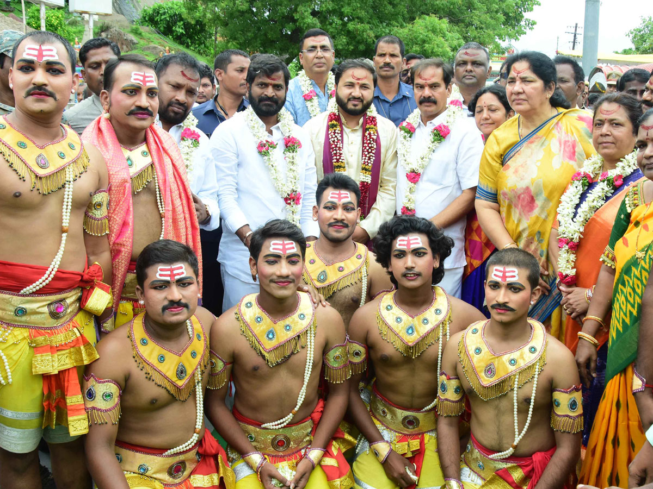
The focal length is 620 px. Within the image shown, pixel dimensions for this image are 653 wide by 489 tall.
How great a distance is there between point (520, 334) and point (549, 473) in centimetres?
74

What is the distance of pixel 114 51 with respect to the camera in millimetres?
5273

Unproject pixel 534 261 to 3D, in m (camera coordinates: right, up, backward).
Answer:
(1.21, -0.10, -3.64)

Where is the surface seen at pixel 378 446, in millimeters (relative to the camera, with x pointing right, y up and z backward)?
(312, -1218, -3738)

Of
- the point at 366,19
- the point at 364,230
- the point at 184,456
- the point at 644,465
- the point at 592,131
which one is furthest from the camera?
the point at 366,19

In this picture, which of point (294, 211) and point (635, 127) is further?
point (294, 211)

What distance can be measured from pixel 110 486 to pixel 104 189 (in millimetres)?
1519

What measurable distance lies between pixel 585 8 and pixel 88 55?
7.09 m

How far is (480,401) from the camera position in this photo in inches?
138

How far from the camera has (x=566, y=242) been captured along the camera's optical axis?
13.4 feet

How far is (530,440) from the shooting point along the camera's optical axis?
11.3 ft

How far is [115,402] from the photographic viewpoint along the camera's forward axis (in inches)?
126

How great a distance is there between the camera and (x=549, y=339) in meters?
3.49

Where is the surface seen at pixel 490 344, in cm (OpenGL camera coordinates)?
(93, -57, -353)

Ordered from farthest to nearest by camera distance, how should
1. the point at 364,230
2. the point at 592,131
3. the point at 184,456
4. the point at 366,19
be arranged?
the point at 366,19
the point at 364,230
the point at 592,131
the point at 184,456

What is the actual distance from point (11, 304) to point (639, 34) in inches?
1655

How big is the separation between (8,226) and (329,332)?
6.07ft

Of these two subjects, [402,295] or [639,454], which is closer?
[639,454]

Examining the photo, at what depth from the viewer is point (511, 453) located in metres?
3.42

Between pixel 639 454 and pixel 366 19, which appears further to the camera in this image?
pixel 366 19

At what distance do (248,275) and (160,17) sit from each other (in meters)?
29.0

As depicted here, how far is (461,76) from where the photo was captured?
6.42 metres

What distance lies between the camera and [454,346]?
12.0ft
